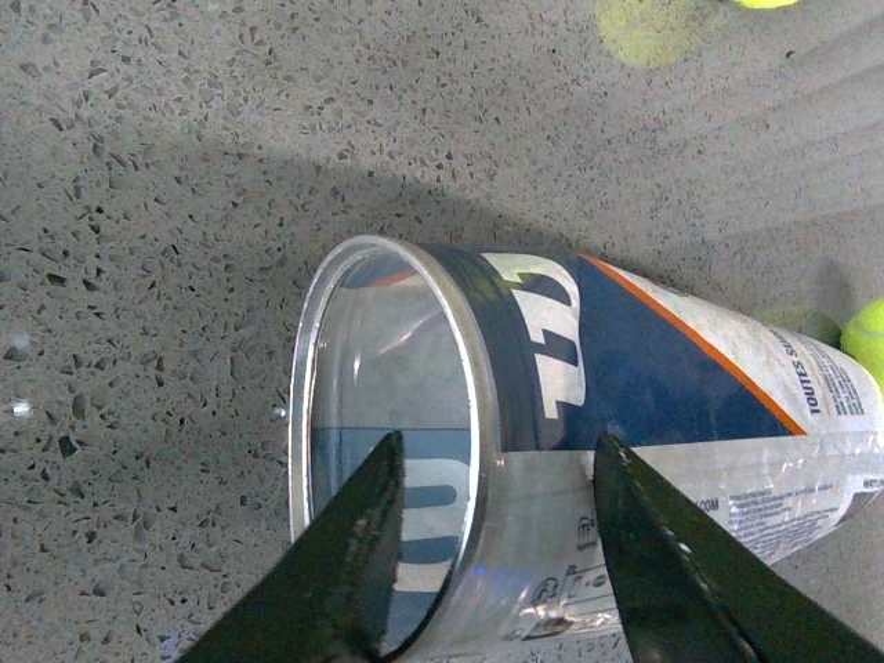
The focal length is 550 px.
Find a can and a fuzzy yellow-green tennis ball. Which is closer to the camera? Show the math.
Can: at (502, 358), depth ≈ 9.0 cm
Fuzzy yellow-green tennis ball: at (863, 332), depth ≈ 31.4 cm
Depths: 9.0 < 31.4
Closer to the camera: can
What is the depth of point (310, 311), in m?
0.13
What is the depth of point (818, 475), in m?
0.15
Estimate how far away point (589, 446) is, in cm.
9.8
